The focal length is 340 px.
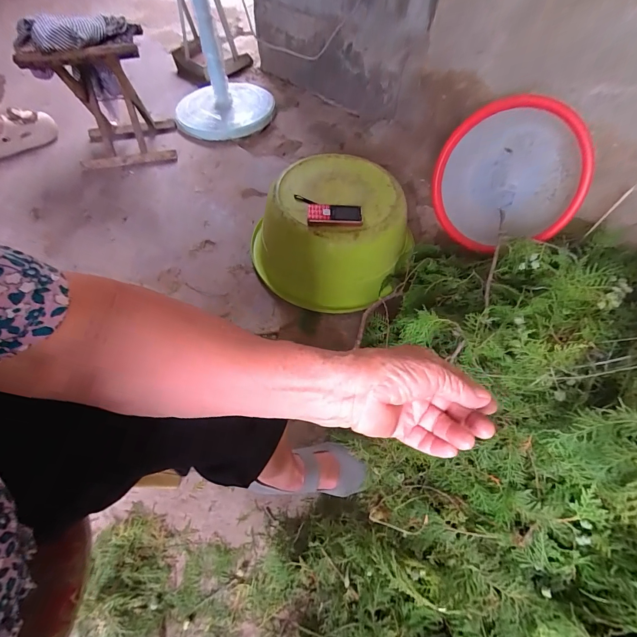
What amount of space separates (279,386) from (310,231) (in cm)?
55.6

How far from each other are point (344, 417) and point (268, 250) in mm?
669

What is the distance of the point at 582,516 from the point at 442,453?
0.349m

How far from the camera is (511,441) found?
522 mm

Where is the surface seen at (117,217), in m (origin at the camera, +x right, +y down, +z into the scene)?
(-0.594, -0.298, 1.008)

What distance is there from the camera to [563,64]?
2.683ft

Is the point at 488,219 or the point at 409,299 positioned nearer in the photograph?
the point at 409,299

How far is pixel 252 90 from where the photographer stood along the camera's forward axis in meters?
1.316

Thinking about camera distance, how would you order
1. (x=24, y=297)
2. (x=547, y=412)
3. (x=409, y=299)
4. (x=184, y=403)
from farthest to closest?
(x=409, y=299)
(x=547, y=412)
(x=184, y=403)
(x=24, y=297)

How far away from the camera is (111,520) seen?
0.598 m

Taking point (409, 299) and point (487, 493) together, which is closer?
point (487, 493)

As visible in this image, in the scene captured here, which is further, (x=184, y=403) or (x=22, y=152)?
(x=22, y=152)

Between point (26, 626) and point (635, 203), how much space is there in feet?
4.135

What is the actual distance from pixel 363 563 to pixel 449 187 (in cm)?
97.9

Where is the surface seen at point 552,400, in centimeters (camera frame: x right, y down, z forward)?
(37.1, 13.0, 54.1)

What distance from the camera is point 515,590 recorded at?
437 millimetres

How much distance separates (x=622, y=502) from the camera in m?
0.378

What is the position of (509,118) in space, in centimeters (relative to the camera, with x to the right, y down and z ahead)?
(46.1, -48.1, 82.0)

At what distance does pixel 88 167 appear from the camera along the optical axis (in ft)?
3.642

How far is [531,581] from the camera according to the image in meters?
0.437

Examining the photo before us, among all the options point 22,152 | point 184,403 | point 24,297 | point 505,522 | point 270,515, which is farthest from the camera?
point 22,152

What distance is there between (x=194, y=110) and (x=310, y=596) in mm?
1413

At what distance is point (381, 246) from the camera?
71.5cm
